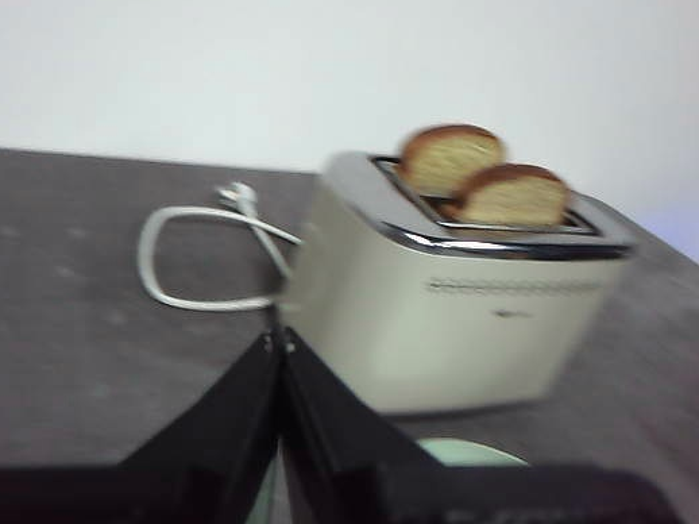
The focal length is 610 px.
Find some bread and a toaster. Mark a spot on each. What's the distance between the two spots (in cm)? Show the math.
Bread: at (440, 155), depth ~ 49.3 cm
Toaster: at (437, 313), depth ~ 43.7 cm
Gap in the image plane ~ 12.0 cm
Depth gap = 49.3 - 43.7 = 5.6 cm
Distance = sqrt(gap in the image plane**2 + depth gap**2) = sqrt(12.0**2 + 5.6**2) = 13.2 cm
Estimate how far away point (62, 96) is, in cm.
75.4
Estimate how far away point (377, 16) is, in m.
0.836
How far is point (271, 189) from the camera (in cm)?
84.3
